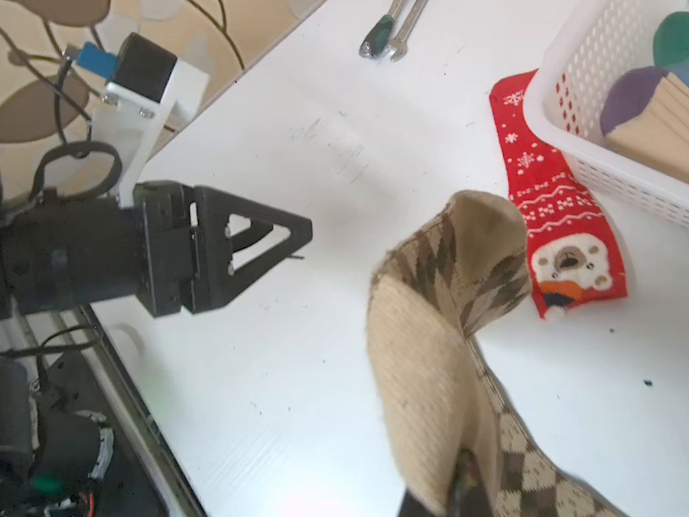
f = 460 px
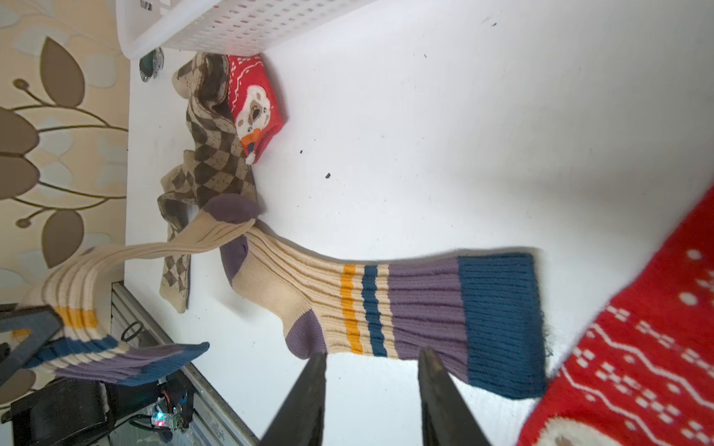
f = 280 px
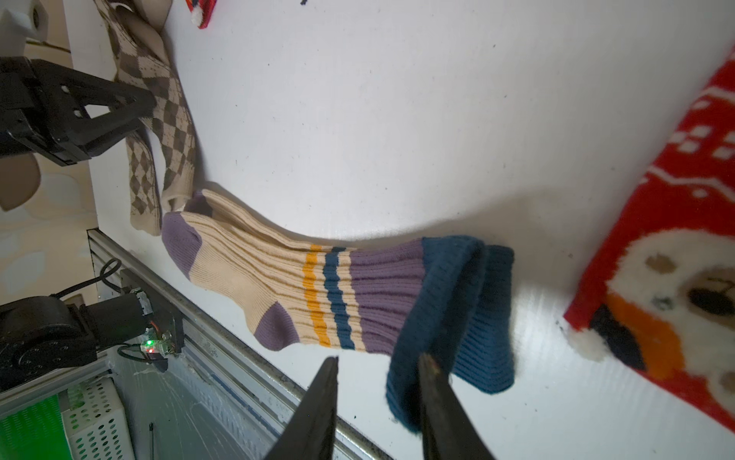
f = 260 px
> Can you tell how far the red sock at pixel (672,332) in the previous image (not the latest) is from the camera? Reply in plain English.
11.9 centimetres, roughly.
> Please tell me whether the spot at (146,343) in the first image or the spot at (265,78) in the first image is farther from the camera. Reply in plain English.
The spot at (265,78) in the first image lies farther out.
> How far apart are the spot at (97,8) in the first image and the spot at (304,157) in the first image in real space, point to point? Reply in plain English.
Roughly 26.8 centimetres in a straight line.
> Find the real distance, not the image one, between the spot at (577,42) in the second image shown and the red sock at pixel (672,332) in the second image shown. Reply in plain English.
Just about 13.2 centimetres.
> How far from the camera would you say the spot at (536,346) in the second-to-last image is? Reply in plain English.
The spot at (536,346) in the second-to-last image sits about 14.8 centimetres away.
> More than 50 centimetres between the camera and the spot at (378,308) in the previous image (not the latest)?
No
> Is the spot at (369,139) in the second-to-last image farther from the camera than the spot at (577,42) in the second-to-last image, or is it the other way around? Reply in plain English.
the spot at (369,139) in the second-to-last image
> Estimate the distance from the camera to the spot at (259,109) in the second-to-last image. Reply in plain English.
Roughly 28.0 centimetres.
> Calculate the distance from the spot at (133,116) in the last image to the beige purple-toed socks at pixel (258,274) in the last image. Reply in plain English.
Close to 20.6 centimetres.
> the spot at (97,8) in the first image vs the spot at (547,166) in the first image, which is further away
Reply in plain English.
It's the spot at (97,8) in the first image.
